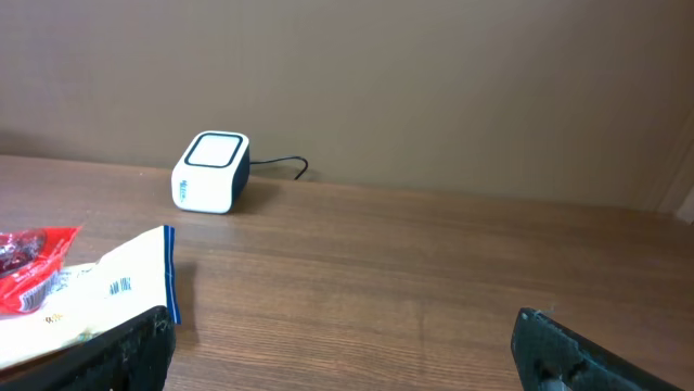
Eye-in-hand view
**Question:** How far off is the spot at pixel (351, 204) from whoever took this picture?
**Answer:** 55.9 centimeters

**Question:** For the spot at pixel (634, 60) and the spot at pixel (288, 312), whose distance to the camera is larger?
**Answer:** the spot at pixel (634, 60)

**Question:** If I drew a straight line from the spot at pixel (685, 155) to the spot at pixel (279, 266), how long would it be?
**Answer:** 66.2 centimeters

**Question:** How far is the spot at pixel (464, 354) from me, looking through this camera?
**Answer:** 31.3 centimeters

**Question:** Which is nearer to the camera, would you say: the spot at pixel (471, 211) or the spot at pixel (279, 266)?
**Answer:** the spot at pixel (279, 266)

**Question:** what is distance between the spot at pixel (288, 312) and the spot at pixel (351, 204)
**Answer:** 24.5 centimeters

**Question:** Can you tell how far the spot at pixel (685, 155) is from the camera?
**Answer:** 56.3 centimeters

